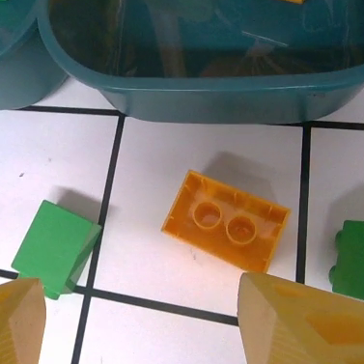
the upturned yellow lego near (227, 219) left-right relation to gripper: right
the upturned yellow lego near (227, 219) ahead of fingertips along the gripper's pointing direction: 2.8 in
